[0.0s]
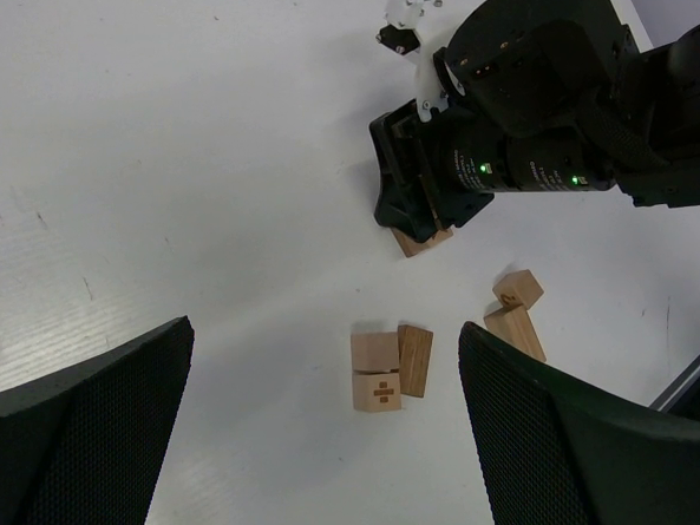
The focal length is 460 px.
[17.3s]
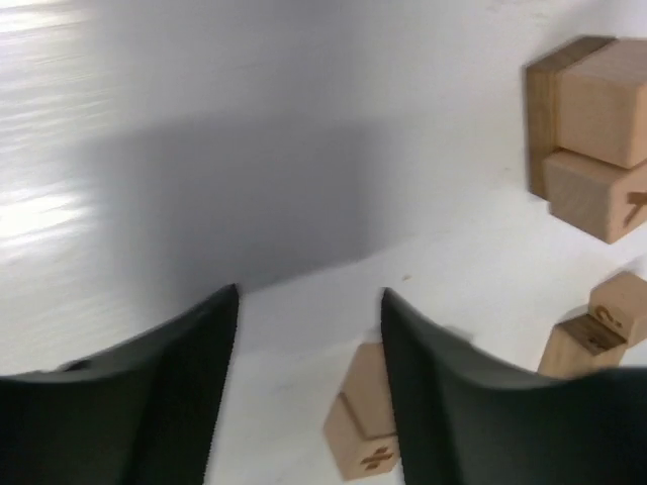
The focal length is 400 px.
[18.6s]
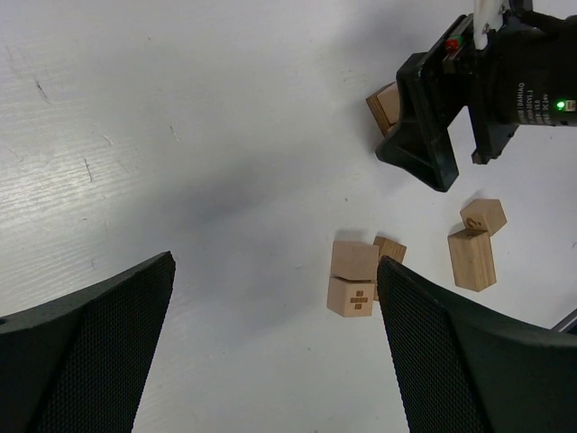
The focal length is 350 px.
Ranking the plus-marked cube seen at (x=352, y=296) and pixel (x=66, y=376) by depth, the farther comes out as the plus-marked cube seen at (x=352, y=296).
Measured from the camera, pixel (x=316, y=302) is 326 mm away.
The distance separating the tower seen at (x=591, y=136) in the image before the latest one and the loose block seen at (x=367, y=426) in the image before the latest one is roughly 150 mm.
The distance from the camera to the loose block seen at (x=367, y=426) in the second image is 185 mm.
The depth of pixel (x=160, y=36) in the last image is 259 mm.
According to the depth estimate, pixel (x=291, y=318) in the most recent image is 316 mm from the camera.
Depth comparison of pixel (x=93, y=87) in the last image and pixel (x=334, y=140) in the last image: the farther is pixel (x=334, y=140) in the last image.
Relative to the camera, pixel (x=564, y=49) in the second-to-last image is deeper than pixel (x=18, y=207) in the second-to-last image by 36 mm.
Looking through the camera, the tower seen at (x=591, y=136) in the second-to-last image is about 134 mm away.
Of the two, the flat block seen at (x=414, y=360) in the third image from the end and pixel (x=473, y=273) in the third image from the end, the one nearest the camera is the flat block seen at (x=414, y=360) in the third image from the end.
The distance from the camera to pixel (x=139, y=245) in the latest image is 262 mm.
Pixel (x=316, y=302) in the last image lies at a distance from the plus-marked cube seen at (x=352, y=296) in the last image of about 36 mm.
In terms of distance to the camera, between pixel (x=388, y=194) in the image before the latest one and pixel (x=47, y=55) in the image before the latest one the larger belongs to pixel (x=388, y=194) in the image before the latest one.
